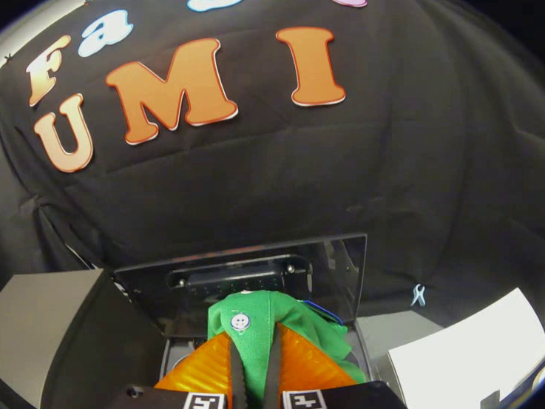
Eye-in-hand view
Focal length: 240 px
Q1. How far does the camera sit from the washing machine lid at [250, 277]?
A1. 31.7 centimeters

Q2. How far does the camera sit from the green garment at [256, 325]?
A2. 11.5 centimeters

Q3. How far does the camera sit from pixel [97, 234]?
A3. 98.1 centimeters

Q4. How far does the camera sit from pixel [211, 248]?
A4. 96.4 centimeters

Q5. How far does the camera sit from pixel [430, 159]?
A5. 75.2 centimeters

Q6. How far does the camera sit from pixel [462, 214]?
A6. 78.2 centimeters

